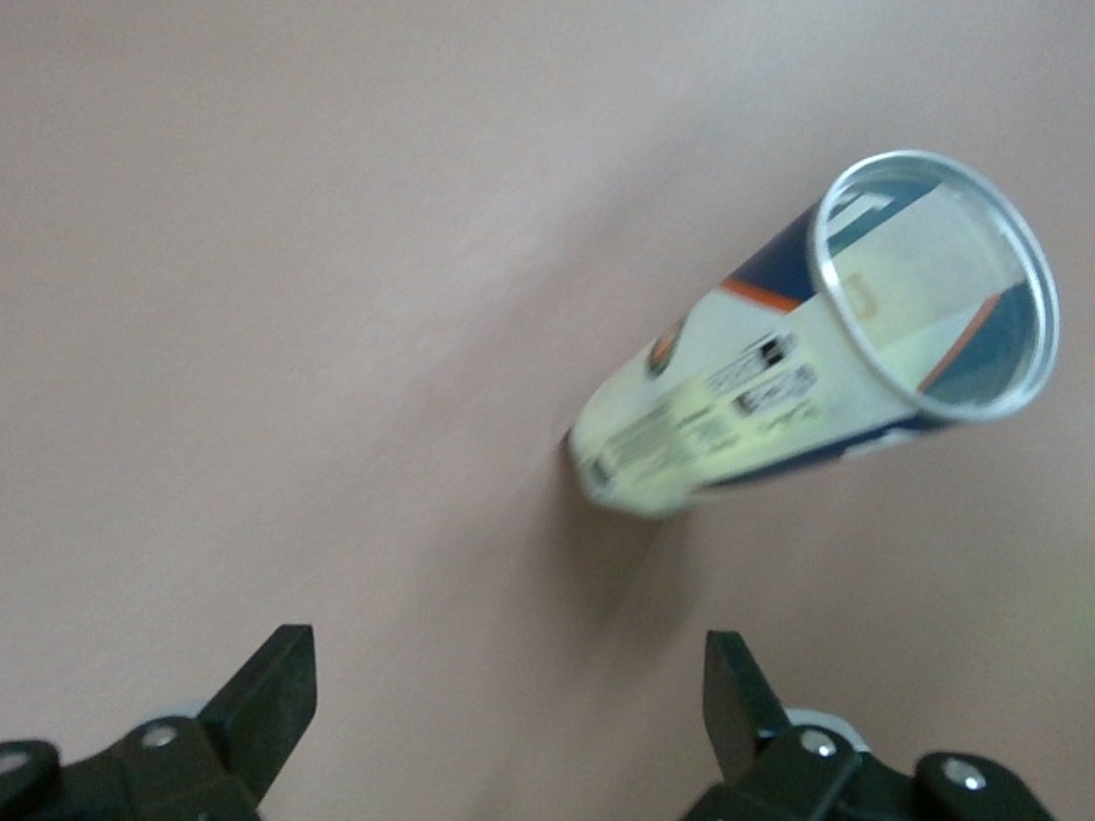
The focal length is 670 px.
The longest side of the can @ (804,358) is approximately 7 inches.
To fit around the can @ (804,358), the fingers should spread 3 inches.
